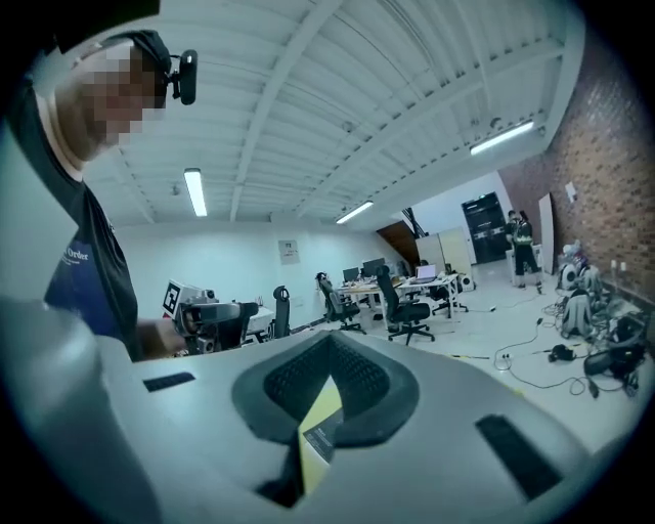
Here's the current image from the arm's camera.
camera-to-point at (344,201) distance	3.95 m
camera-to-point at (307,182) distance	2.84 m
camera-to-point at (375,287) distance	2.89 m
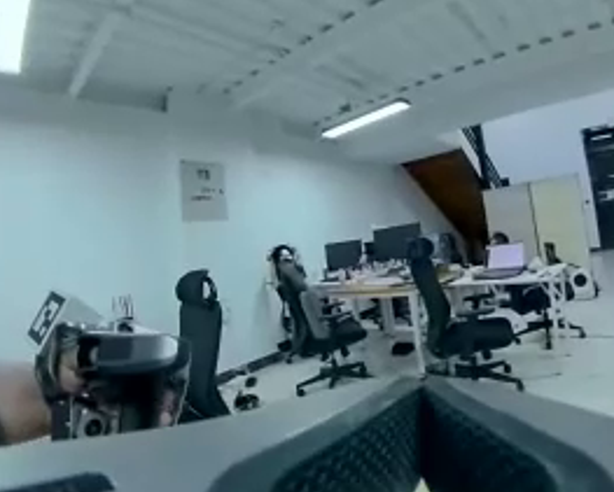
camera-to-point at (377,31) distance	2.38 m
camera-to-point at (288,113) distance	4.61 m
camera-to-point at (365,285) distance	3.32 m
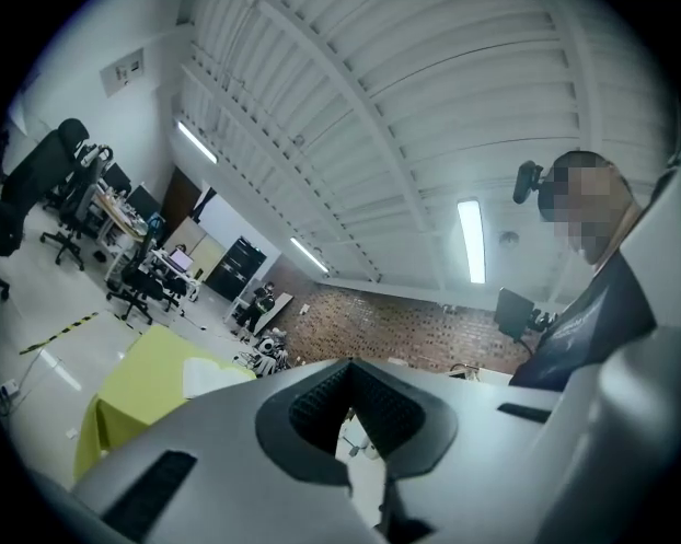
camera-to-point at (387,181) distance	1.80 m
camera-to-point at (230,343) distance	2.90 m
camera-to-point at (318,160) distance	2.02 m
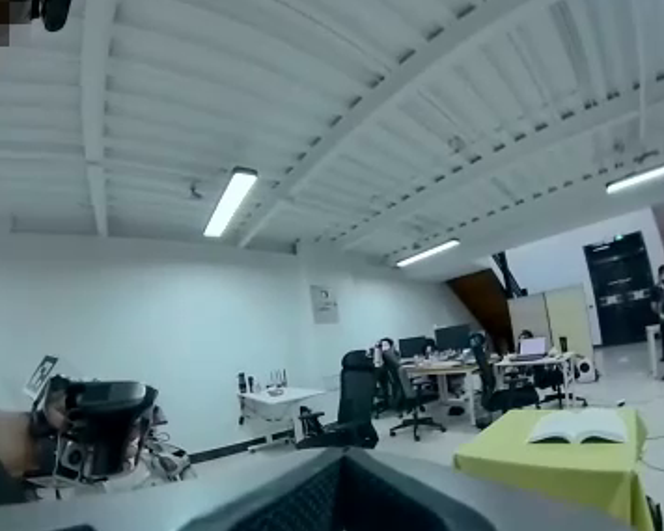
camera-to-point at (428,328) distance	5.73 m
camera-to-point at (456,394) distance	4.36 m
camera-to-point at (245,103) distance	1.99 m
